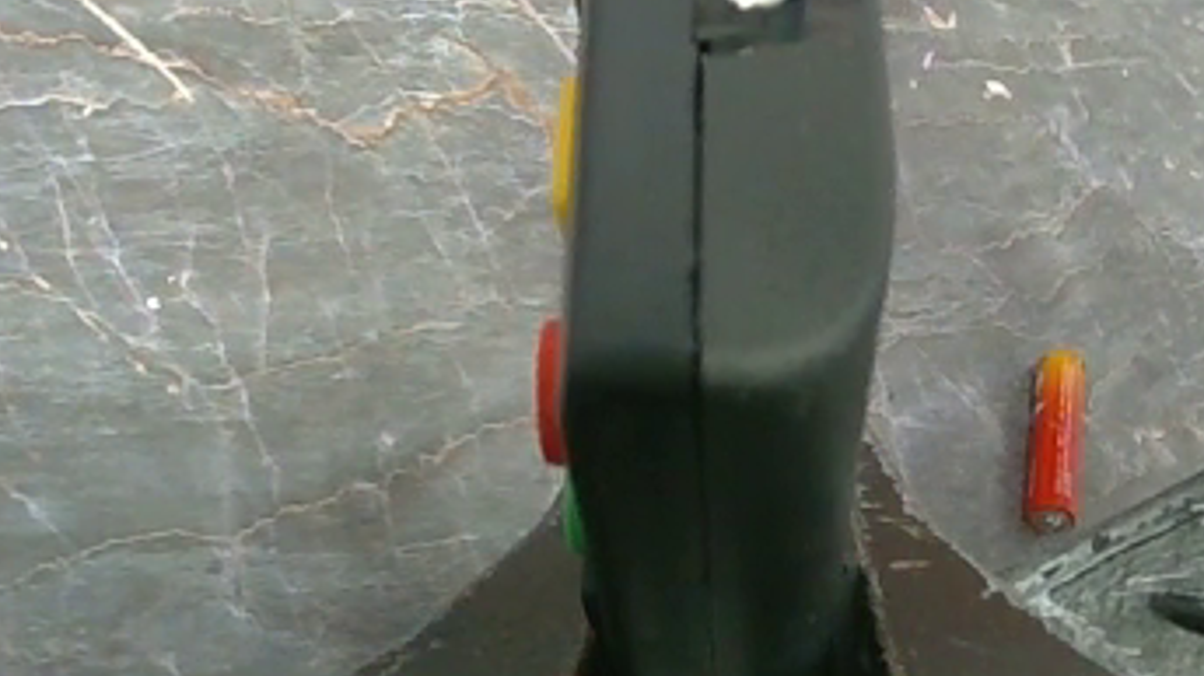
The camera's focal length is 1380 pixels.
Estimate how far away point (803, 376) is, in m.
0.06
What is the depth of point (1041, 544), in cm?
28.6
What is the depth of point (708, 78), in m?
0.07
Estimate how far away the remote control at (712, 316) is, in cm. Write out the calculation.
True size ≈ 1.5 cm
Edges: (564, 310), (879, 324)
Apparent size = √((879 - 564)² + (324 - 310)²) = 315 px
Depth = focal length × true size / apparent size = 1380 × 1.5 / 315 = 6.6 cm
